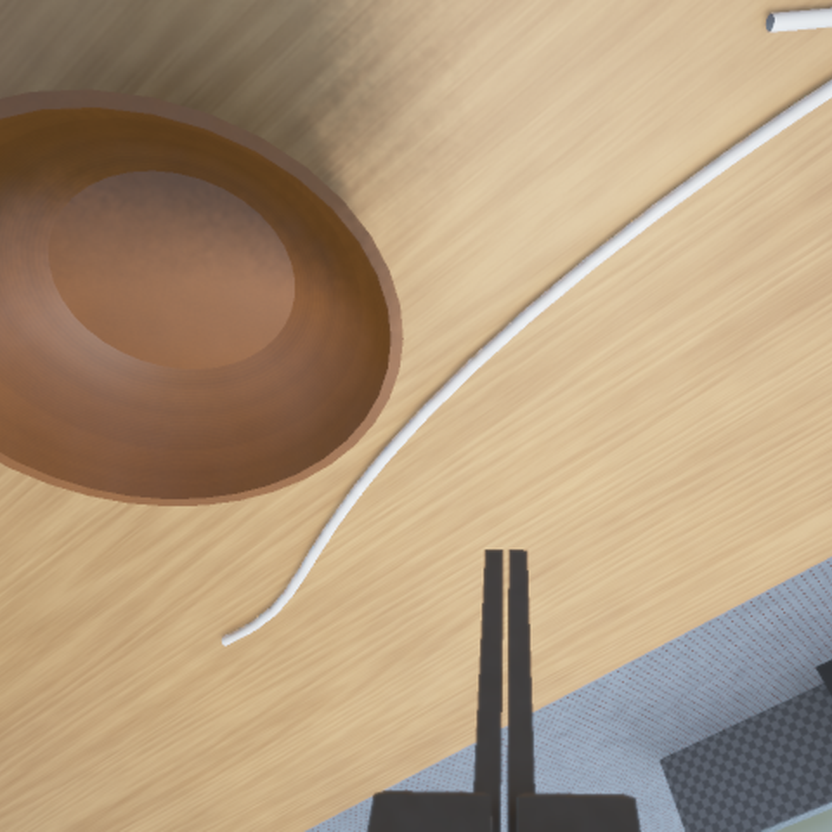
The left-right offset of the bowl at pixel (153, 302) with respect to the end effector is 0.094 m left.
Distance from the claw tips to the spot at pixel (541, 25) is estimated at 0.126 m.
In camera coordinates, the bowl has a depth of 0.178 m.
